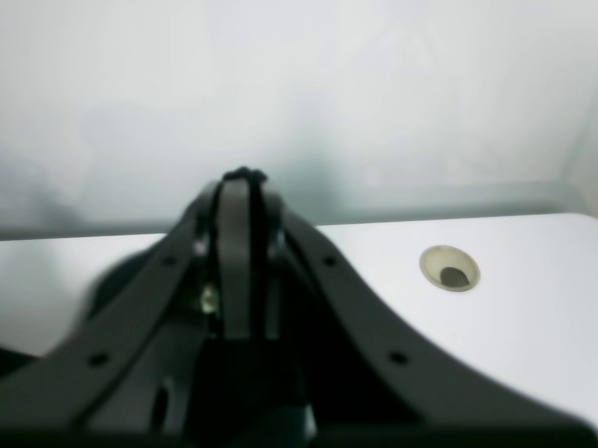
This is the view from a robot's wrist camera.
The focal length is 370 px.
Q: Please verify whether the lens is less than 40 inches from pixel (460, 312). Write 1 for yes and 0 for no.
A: 1
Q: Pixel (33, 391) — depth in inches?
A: 1.9
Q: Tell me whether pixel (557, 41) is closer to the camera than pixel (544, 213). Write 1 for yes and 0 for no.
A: 1
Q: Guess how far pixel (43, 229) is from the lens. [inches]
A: 22.1
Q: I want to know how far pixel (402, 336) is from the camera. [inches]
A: 2.6
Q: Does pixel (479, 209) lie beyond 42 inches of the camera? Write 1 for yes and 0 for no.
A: 0
